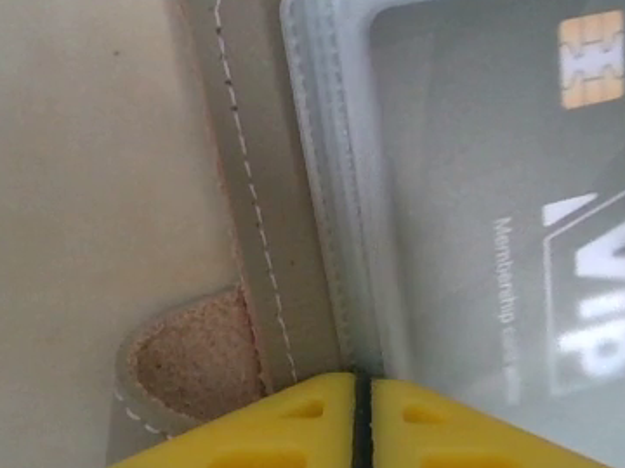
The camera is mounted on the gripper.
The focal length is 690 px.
**Question:** Toward the dark grey credit card @ (546, 191): must the small grey-brown bifold card holder @ (259, 87) shift left or right in the frame?
**Answer:** right

**Question:** The small grey-brown bifold card holder @ (259, 87) doesn't move. Which direction in the frame, up or down, does the dark grey credit card @ (546, 191) have to travel to reach it?
**Answer:** up

